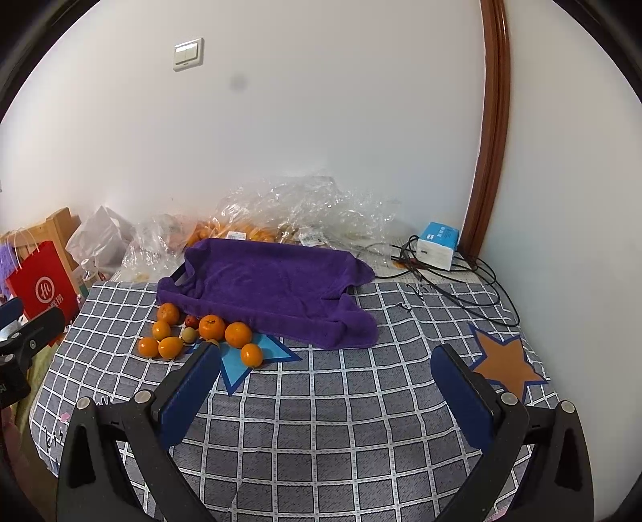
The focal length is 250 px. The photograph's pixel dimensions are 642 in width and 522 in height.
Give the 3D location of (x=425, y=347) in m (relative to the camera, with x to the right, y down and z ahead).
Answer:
(0.145, 0.108, 0.329)

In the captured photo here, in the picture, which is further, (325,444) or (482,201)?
(482,201)

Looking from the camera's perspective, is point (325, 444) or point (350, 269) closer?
point (325, 444)

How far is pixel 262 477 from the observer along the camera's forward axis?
0.614 ft

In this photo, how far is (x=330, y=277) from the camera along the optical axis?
47.9 cm

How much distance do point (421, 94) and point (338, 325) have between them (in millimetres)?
576

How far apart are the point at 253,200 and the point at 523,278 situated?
2.218ft

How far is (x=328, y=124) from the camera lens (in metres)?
0.52

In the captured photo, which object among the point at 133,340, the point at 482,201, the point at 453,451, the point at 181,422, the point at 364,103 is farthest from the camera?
the point at 482,201

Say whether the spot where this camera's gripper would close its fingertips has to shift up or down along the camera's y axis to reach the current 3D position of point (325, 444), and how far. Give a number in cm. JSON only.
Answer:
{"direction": "down", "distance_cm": 15.2}

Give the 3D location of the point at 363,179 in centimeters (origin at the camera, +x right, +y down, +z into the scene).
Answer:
(9.5, -23.8, 59.5)

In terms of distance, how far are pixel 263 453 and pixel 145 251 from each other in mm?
498

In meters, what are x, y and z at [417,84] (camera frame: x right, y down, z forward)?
(0.228, -0.469, 0.450)

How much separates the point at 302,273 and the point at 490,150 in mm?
582

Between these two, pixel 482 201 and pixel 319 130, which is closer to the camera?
pixel 319 130

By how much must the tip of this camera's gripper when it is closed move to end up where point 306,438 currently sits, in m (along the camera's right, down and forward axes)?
(-0.023, 0.148, 0.101)

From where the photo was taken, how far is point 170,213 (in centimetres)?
62.4

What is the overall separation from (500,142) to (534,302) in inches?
16.08

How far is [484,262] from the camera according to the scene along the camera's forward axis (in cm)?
59.0

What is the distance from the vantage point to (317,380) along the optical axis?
0.30m

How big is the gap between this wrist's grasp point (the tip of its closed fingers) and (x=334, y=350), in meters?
0.23

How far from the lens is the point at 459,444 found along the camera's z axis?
0.21 meters

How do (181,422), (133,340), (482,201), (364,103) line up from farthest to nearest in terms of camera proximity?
(482,201) → (364,103) → (133,340) → (181,422)

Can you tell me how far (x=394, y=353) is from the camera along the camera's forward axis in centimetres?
33.6

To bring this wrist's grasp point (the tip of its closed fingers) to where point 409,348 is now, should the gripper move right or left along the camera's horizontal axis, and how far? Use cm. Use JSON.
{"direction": "right", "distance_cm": 12.3}

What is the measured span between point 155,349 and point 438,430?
1.316ft

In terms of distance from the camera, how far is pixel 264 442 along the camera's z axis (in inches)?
8.73
